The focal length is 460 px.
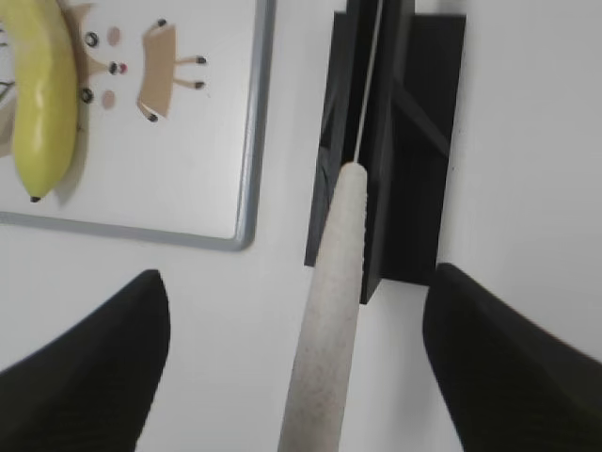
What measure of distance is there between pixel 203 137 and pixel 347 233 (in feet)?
0.601

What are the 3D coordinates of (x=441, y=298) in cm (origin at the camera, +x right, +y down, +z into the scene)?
(3.2, 2.1, 10.8)

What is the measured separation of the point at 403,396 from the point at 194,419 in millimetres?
137

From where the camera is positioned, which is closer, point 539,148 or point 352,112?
point 352,112

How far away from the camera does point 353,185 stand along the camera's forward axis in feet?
0.491

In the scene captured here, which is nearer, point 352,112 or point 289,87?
point 352,112

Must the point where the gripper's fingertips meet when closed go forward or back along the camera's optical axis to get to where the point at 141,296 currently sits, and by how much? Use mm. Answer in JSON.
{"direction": "back", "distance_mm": 19}

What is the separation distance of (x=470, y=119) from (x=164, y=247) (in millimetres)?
212

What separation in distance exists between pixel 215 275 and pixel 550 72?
0.777 feet

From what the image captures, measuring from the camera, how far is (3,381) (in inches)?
2.86

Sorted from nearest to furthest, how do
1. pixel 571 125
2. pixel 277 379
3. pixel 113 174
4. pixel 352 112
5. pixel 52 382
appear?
pixel 52 382, pixel 352 112, pixel 571 125, pixel 277 379, pixel 113 174

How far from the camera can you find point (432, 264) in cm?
27.3

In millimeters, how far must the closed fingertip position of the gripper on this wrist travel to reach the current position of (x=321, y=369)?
35

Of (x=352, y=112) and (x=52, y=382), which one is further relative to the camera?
(x=352, y=112)

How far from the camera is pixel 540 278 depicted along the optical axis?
0.265m

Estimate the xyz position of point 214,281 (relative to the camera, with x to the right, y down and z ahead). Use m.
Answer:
(-0.058, 0.048, 0.306)

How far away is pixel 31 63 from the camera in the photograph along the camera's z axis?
29.8 centimetres

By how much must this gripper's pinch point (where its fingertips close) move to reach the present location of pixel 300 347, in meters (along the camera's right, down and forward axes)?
(0.000, 0.019, 0.029)

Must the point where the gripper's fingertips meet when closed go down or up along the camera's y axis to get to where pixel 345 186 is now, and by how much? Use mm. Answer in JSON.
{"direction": "up", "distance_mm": 32}

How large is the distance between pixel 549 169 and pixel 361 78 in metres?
0.159

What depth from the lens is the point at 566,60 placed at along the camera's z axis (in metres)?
0.264

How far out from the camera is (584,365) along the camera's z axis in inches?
2.95

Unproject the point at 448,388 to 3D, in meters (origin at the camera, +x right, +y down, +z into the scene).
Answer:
(0.034, 0.042, 0.108)

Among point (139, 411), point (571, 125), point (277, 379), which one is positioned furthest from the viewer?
point (277, 379)

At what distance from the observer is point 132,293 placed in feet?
0.336

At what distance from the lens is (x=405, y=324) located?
11.00 inches

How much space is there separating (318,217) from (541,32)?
0.548ft
